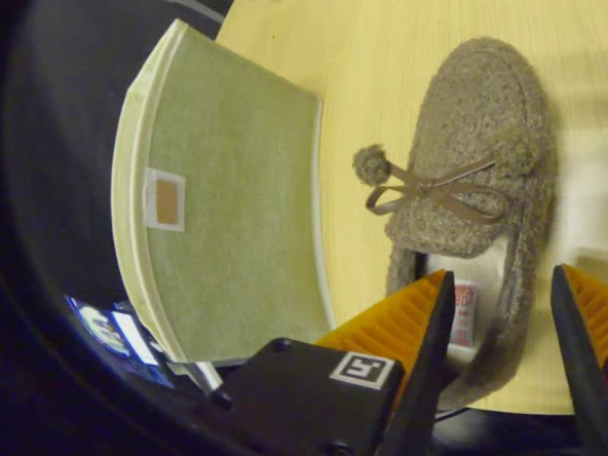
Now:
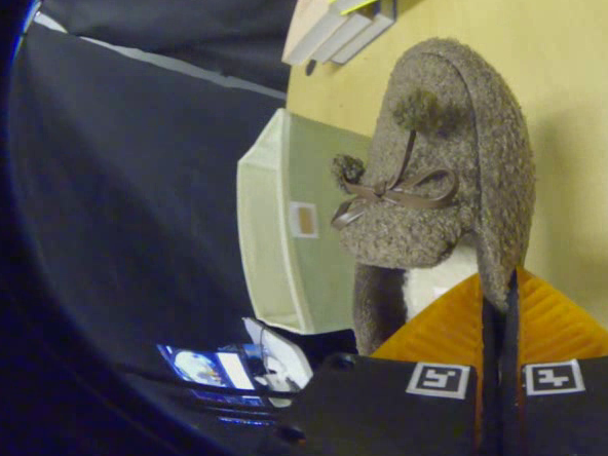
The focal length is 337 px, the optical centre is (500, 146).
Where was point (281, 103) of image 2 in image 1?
[214, 26]
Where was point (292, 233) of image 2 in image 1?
[144, 217]
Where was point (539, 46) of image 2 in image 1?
[568, 12]
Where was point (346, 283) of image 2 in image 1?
[222, 303]
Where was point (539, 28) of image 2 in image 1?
out of view
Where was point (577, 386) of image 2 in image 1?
on the gripper
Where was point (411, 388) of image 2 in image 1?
on the gripper
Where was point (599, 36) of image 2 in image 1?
out of view
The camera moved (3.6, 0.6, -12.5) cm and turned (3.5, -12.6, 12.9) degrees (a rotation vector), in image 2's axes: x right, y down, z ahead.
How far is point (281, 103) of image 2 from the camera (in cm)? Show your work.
Match in image 1: (214, 26)
Lens distortion: too large to triangulate
Depth by eye ≈ 101.9 cm
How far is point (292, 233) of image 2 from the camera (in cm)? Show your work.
Match in image 1: (144, 217)
Lens distortion: too large to triangulate
Depth by eye ≈ 27.1 cm
